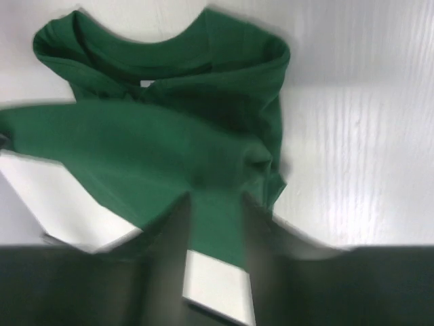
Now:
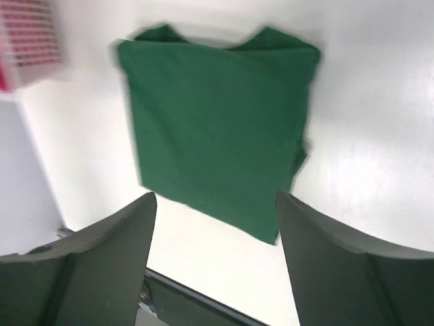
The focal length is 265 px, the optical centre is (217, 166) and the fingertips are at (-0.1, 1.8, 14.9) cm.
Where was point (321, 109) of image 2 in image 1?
[301, 126]
